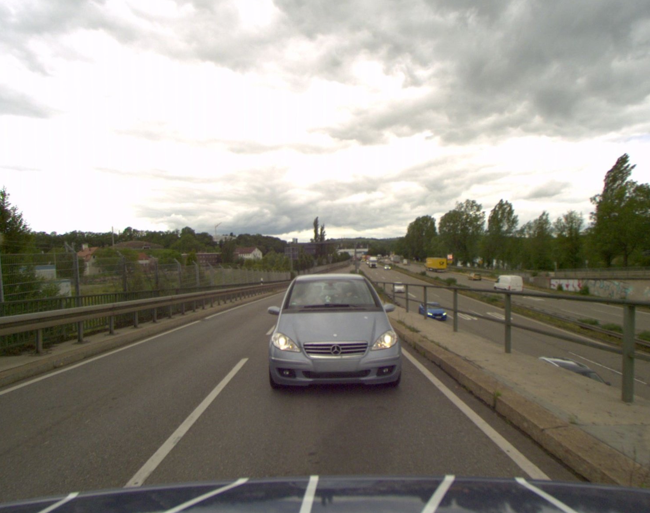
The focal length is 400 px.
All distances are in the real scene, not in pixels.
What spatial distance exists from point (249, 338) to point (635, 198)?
59.2 meters

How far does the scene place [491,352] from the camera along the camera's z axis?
7.24 metres

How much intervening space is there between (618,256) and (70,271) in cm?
8793

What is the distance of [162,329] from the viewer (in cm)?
1191

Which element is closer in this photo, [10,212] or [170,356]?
[170,356]

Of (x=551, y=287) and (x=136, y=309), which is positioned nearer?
(x=136, y=309)

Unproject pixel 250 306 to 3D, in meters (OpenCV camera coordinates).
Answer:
(-4.26, 2.84, 22.07)

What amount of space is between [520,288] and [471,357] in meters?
53.4

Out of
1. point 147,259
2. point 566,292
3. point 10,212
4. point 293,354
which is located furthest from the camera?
point 566,292

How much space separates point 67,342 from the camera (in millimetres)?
9308

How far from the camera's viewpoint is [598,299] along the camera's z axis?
1922 inches

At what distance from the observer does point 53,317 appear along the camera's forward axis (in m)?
8.78

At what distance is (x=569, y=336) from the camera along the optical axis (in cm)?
2931

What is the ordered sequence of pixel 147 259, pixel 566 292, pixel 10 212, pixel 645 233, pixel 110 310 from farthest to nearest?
1. pixel 566 292
2. pixel 645 233
3. pixel 147 259
4. pixel 10 212
5. pixel 110 310

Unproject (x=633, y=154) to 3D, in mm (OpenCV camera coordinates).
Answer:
(50179, -16468, 68307)

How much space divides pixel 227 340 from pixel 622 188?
222 feet

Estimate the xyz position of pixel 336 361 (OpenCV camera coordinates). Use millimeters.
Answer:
(117, 1323, 4940)

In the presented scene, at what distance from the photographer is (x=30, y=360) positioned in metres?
7.50

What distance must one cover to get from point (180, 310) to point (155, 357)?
8359 mm

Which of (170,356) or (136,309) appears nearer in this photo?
(170,356)

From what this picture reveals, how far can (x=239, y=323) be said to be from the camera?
14110mm

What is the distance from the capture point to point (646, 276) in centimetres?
4384

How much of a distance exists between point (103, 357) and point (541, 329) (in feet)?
106
